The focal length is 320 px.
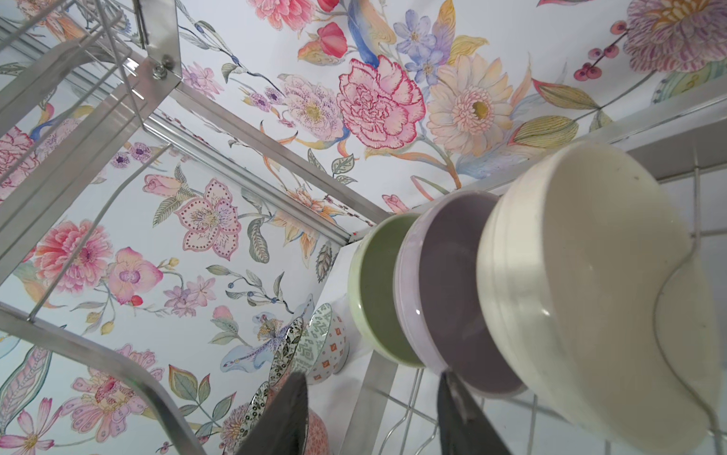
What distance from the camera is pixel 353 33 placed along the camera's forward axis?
1.151 feet

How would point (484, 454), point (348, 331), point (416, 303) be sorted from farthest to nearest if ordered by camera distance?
point (348, 331) > point (416, 303) > point (484, 454)

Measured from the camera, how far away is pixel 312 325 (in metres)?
0.563

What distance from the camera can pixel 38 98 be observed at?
0.243 m

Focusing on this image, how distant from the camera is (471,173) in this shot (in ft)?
1.491

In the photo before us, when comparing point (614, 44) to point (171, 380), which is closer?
point (614, 44)

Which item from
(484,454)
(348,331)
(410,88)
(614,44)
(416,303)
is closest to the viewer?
(484,454)

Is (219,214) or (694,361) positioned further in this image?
(219,214)

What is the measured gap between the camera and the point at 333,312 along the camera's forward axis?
495 mm

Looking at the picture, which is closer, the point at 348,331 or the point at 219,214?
the point at 348,331

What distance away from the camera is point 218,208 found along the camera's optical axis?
762 mm

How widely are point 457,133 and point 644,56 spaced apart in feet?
0.627

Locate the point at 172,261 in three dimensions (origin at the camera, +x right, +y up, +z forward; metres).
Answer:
(-0.418, -0.067, 0.705)

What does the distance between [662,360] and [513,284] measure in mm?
87

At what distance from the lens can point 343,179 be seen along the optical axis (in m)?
0.635

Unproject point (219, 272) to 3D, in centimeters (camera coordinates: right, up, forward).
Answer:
(-33.1, -9.5, 74.4)

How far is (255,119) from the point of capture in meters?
0.583

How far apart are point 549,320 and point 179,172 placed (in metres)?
0.813

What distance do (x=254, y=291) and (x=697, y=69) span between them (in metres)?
0.791

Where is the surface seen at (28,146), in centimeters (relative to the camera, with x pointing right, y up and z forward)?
(-66.4, 15.1, 62.8)

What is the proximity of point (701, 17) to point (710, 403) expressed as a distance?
251mm

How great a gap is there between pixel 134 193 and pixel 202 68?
342 mm

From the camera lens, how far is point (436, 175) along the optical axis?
0.492 m
